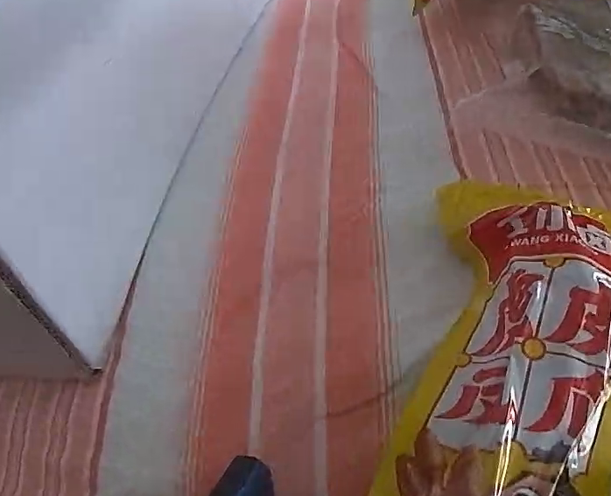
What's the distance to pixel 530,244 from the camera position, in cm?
13
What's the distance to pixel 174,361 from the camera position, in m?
0.15
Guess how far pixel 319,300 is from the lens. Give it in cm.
16
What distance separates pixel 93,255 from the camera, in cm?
15
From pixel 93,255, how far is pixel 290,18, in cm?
20
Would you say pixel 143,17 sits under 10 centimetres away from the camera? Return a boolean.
False
